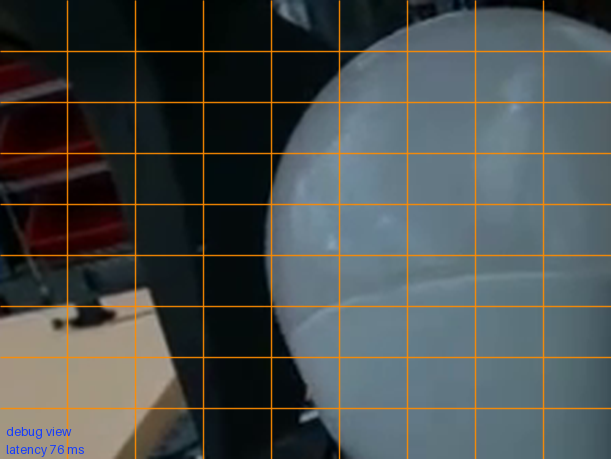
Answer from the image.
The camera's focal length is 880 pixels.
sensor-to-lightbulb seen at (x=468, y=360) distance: 8.3 centimeters
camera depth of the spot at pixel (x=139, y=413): 74.2 centimeters
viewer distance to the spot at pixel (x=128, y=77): 11.8 centimeters
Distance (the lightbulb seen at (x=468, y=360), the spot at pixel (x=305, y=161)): 2.9 centimeters
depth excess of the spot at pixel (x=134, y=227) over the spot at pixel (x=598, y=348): 3.6 centimeters
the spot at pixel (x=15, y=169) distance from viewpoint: 373.8 centimeters
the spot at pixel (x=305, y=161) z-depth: 9.8 centimeters
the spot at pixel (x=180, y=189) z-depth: 11.3 centimeters
